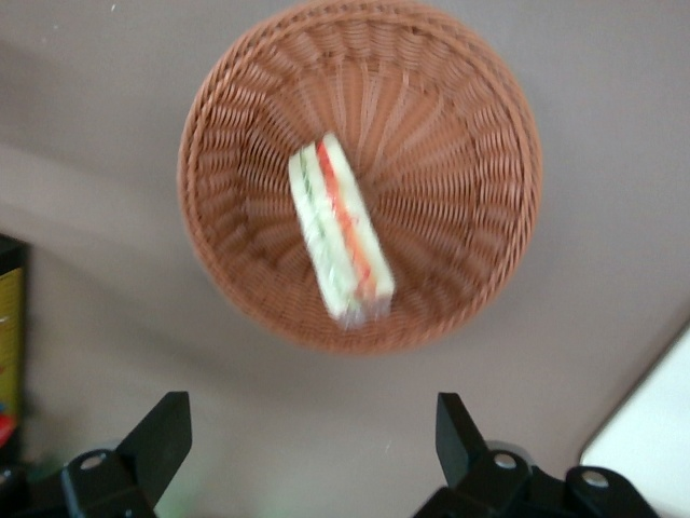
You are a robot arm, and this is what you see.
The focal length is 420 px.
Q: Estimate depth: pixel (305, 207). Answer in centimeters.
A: 32.6
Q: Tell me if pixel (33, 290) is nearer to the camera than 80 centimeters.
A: Yes
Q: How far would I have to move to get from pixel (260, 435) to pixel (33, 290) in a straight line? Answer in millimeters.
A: 306
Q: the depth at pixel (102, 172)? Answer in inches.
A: 15.9
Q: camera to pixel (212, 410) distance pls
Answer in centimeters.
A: 50.6
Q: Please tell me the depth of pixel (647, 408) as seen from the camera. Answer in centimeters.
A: 45.0
